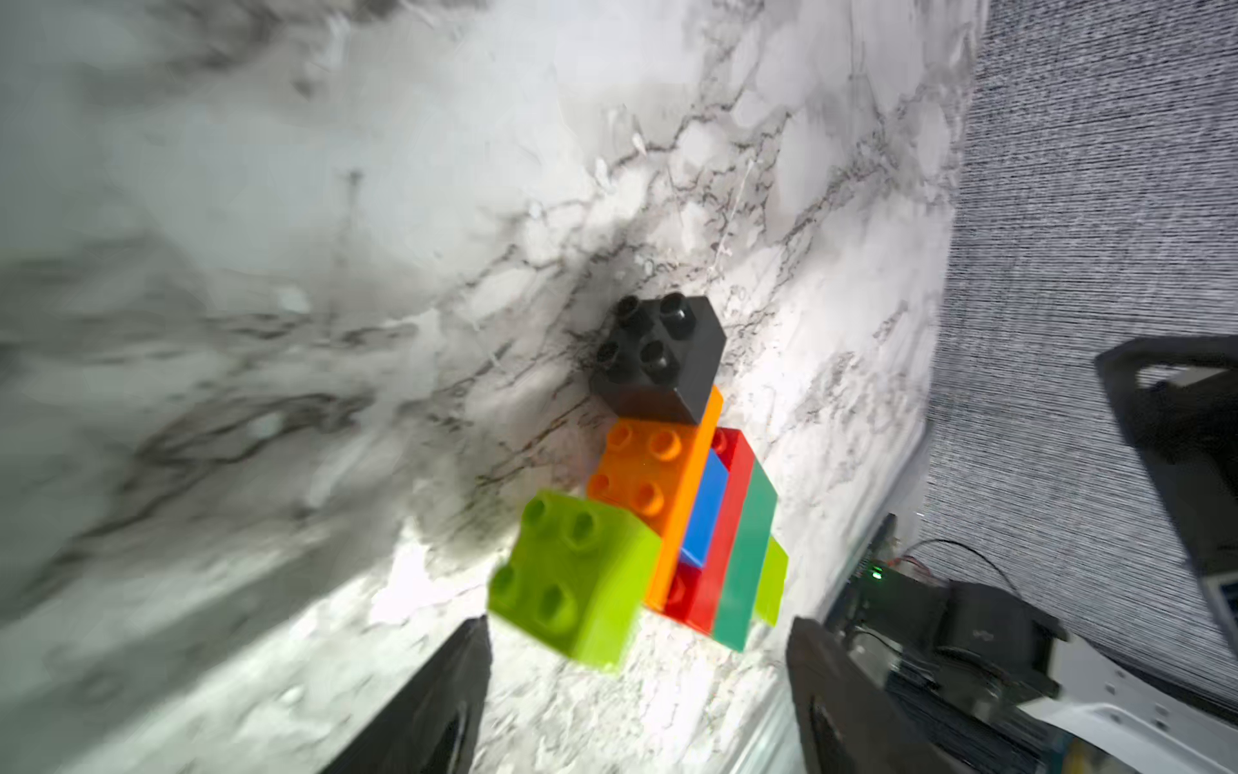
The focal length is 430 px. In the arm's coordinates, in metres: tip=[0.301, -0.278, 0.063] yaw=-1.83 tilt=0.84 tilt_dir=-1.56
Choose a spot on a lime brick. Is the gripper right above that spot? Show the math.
Lime brick: at (576, 576)
Going straight down, the gripper lands at: (510, 543)
Error right in the image ≈ -0.011 m (as if seen from straight overhead; perspective puts the point's pixel right of the landing spot)
Error up in the image ≈ 0.019 m (as if seen from straight overhead; perspective puts the point's pixel below the landing spot)
Image right, in the arm's axes = (cos(yaw), sin(yaw)) = (cos(-1.83), sin(-1.83)) = (-0.256, -0.967)
Image up, in the arm's axes = (-sin(yaw), cos(yaw)) = (0.967, -0.256)
Move = error right × image right + error up × image up = -0.011 × (-0.256, -0.967) + 0.019 × (0.967, -0.256) = (0.021, 0.006) m
New position = tip + move = (0.301, -0.278) + (0.021, 0.006) = (0.322, -0.272) m
Length of the move = √(0.021² + 0.006²) = 0.022 m
Lined up (within 0.02 m)? 0.022 ≥ 0.02, so no
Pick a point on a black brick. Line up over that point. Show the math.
Black brick: at (659, 355)
Going straight down, the gripper lands at: (510, 543)
Error right in the image ≈ 0.026 m
Error up in the image ≈ 0.053 m
Image right, in the arm's axes = (cos(yaw), sin(yaw)) = (cos(-1.83), sin(-1.83)) = (-0.256, -0.967)
Image up, in the arm's axes = (-sin(yaw), cos(yaw)) = (0.967, -0.256)
Move = error right × image right + error up × image up = 0.026 × (-0.256, -0.967) + 0.053 × (0.967, -0.256) = (0.045, -0.039) m
New position = tip + move = (0.301, -0.278) + (0.045, -0.039) = (0.346, -0.317) m
Length of the move = √(0.045² + (-0.039)²) = 0.060 m
Lined up to begin with (within 0.02 m)? 0.060 ≥ 0.02, so no
